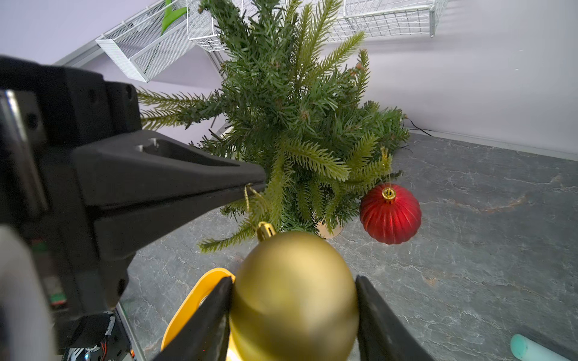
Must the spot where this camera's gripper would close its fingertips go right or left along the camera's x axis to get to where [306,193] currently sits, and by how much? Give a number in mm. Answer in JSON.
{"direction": "right", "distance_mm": 21}

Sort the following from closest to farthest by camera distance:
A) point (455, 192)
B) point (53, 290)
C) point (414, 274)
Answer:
point (53, 290)
point (414, 274)
point (455, 192)

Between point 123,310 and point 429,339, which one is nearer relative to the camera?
point 429,339

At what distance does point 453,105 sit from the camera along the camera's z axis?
43.2 centimetres

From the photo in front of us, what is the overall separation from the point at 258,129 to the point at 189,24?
1.754 ft

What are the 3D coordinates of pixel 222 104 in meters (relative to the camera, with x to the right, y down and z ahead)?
(-0.064, -0.061, 0.188)

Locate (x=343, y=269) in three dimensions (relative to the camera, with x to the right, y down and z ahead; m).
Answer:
(0.022, 0.036, 0.082)

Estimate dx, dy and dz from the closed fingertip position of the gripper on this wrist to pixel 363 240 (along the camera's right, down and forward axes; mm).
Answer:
(144, 68, 305)

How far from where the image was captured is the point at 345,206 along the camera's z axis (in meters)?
0.220

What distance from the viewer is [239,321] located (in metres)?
0.075

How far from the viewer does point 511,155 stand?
39.8 cm

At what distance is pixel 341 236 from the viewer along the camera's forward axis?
1.373ft

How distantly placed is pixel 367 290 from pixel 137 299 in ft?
2.092

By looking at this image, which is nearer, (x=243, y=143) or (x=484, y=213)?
(x=243, y=143)

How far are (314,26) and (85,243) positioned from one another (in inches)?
9.11

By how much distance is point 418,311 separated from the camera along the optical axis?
0.313 m

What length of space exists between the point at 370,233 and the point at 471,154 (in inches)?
15.13

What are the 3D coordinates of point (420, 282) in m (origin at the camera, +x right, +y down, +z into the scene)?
(0.213, 0.164, 0.333)

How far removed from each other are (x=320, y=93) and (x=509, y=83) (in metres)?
0.391

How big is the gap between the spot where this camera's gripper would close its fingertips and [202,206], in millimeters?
57

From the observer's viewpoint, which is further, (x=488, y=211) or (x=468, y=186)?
(x=468, y=186)

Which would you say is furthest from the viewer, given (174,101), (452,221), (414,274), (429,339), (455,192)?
(455,192)

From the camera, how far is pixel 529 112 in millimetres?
359

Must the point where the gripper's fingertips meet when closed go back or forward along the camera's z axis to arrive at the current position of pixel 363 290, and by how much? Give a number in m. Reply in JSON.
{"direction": "back", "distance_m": 0.018}

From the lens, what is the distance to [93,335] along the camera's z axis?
440 mm

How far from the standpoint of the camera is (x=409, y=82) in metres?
0.457

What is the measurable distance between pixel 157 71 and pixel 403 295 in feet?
2.473
